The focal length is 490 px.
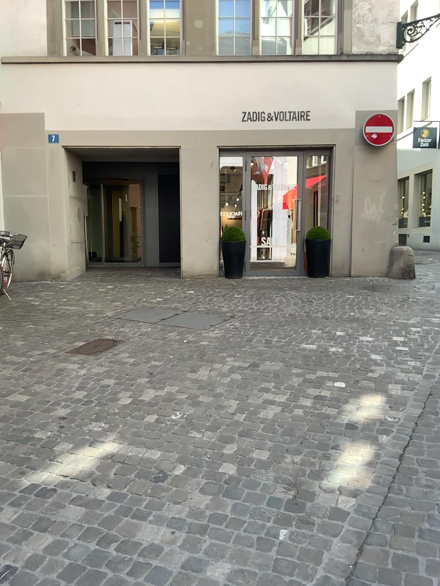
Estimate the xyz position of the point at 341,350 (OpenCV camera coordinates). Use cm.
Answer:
(112, 55, 451)

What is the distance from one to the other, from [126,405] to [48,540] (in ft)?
4.48

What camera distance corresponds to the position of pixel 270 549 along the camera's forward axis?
1967mm

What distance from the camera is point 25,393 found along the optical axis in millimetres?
3627

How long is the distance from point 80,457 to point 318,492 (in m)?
1.30

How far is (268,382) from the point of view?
12.3 ft

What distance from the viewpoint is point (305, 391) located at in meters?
3.57

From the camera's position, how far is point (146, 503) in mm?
2281

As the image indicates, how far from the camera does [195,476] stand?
250cm

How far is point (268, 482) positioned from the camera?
7.96ft

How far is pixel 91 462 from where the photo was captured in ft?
8.70

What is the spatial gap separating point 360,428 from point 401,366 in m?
1.25

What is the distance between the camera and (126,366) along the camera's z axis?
4180mm

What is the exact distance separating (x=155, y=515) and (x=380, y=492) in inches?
41.9

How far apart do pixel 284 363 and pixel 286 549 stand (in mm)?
2271

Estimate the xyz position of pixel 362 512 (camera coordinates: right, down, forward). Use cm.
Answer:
(63, 99, 218)

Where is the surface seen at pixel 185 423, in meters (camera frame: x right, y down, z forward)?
(-0.22, 0.84, 3.09)
